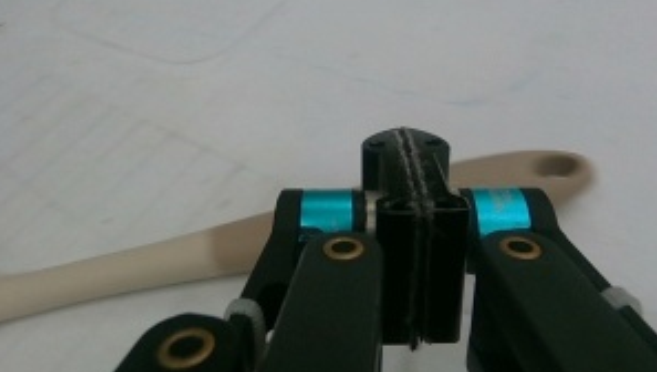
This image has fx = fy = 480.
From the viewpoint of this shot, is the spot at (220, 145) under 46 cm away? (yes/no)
Yes
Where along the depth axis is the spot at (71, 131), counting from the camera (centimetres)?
21.5 cm
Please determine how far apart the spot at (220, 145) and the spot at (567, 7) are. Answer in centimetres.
16.2 cm
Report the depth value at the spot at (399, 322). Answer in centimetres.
7.6 cm
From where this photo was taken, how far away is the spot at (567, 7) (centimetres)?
20.4 cm
